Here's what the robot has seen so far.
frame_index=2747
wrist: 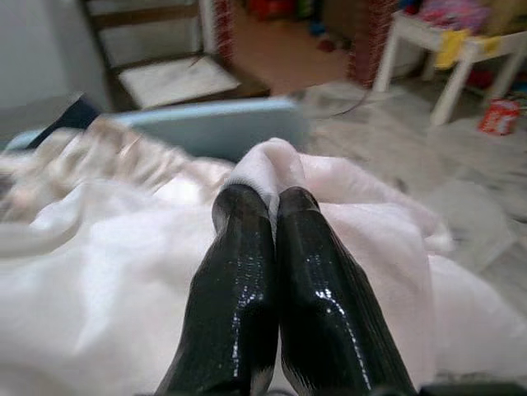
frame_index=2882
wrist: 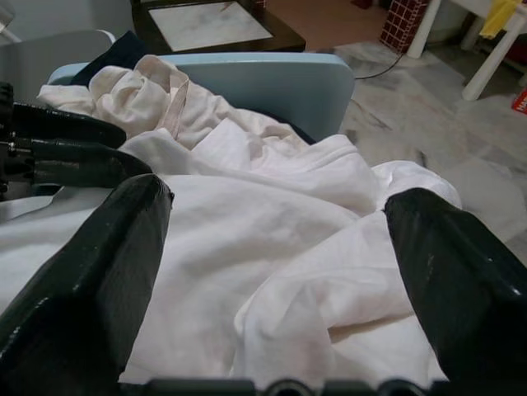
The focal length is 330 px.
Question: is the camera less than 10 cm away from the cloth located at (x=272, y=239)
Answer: no

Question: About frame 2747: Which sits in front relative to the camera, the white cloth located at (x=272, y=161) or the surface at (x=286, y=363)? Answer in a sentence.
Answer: Looking at the white cloth located at (x=272, y=161) and the surface at (x=286, y=363), the camera sits closer to the surface at (x=286, y=363).

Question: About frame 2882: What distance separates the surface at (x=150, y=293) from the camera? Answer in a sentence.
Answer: The camera sees the surface at (x=150, y=293) at a depth of 8.4 cm.

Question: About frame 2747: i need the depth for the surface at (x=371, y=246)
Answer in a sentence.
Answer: The depth at the surface at (x=371, y=246) is 10.7 cm.

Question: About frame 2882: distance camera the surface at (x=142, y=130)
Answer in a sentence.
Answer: Measured from the camera, the surface at (x=142, y=130) is 28.7 cm away.

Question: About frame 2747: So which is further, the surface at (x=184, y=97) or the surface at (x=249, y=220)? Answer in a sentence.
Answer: Ranking the surface at (x=184, y=97) and the surface at (x=249, y=220) by depth, the farther comes out as the surface at (x=184, y=97).

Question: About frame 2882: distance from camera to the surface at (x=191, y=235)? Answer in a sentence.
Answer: The distance between the lens and the surface at (x=191, y=235) is 17.6 cm.

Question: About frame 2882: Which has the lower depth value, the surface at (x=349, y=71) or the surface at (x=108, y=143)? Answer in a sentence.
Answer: Comparing the surface at (x=349, y=71) with the surface at (x=108, y=143), the nearer to the camera is the surface at (x=108, y=143).

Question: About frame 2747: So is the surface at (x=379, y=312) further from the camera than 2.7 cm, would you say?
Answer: yes

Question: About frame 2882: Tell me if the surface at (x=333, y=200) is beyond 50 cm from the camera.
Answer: no

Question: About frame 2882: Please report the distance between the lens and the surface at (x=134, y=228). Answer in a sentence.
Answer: Along the camera's viewing axis, the surface at (x=134, y=228) is 7.2 cm out.

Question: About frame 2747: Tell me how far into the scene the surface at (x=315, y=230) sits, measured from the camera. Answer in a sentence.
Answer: From the lens, the surface at (x=315, y=230) is about 7.0 cm away.

